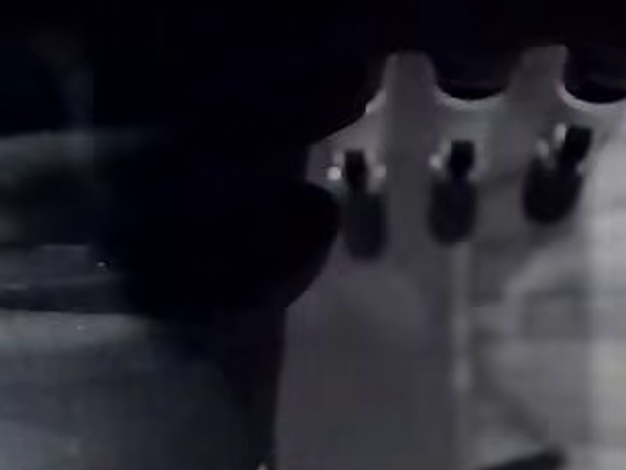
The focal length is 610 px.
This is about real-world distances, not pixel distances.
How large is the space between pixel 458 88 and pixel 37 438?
79mm

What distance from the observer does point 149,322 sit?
0.068 metres

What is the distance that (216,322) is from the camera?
71 mm

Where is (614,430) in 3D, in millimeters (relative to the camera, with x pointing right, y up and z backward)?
(293, -189, -548)

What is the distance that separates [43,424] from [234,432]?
0.025m

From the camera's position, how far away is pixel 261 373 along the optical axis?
87 mm

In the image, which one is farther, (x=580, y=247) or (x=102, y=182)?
(x=580, y=247)

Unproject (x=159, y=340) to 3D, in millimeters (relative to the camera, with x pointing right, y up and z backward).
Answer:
(-17, -12, -70)

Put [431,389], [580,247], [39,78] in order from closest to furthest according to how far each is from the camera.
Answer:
1. [39,78]
2. [431,389]
3. [580,247]

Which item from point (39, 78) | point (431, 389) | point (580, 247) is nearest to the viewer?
point (39, 78)

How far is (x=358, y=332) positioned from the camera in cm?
35.8

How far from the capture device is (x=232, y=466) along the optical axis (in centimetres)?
9.2

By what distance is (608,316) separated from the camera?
0.558 meters

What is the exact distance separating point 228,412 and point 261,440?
0.57 inches

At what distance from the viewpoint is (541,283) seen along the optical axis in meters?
0.614

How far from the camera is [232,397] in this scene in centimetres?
8.3

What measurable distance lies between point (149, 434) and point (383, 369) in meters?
0.304

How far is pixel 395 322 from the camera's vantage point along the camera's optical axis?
1.248ft

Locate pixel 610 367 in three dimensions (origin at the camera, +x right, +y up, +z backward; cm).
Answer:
(28.9, -12.8, -55.4)

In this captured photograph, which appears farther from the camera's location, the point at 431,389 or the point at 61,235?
the point at 431,389

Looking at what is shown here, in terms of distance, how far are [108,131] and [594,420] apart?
0.619 metres

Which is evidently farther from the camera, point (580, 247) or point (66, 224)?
point (580, 247)
